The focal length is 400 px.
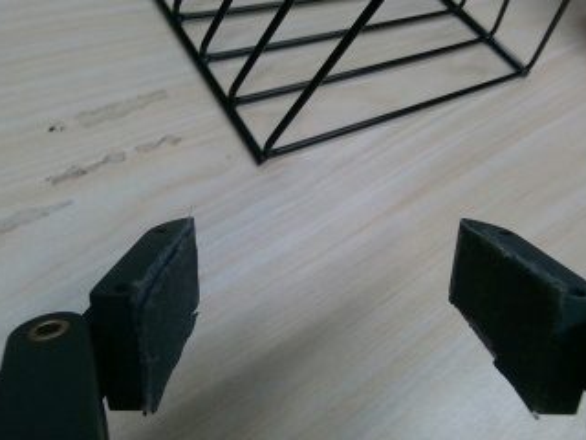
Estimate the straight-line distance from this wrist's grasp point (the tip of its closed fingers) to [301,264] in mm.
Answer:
41

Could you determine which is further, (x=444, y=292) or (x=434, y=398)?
(x=444, y=292)

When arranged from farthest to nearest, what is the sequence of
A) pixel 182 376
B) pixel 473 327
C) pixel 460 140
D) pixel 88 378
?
1. pixel 460 140
2. pixel 182 376
3. pixel 473 327
4. pixel 88 378

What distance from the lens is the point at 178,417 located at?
0.391 feet

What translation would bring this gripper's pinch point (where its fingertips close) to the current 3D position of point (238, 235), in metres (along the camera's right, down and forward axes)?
(-0.030, -0.002, 0.040)

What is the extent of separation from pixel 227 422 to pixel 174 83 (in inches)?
5.70

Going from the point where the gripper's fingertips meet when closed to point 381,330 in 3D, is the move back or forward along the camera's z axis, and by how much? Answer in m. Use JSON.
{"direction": "forward", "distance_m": 0.033}

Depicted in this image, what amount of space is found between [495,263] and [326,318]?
72 millimetres

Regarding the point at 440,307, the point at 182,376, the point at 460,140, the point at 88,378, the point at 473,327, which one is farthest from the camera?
the point at 460,140

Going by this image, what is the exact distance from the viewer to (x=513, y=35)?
0.28 metres

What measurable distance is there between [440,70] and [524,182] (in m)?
0.08

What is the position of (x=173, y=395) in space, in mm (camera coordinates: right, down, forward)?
(-37, 54, 122)

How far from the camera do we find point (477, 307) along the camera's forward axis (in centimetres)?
9.1

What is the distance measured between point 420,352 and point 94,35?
202 millimetres

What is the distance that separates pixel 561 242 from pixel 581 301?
5.69 inches

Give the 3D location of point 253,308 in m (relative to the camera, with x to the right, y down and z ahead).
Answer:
(-0.014, 0.031, 0.140)

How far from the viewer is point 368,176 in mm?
182

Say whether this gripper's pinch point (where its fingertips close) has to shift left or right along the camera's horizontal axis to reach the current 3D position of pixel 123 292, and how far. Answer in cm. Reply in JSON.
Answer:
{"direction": "left", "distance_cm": 3.8}

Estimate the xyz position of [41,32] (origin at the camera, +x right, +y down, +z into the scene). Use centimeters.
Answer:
(-11.7, -8.7, 18.3)

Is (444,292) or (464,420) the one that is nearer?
(464,420)

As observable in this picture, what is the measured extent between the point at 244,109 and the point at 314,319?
10.2 centimetres

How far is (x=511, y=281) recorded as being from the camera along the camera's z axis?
79 mm

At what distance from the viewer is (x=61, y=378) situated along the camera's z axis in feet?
0.17

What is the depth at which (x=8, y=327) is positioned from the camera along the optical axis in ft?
0.40

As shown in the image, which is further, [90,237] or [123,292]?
[90,237]

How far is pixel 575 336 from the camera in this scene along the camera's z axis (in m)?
0.07

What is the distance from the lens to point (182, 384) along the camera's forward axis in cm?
12.4
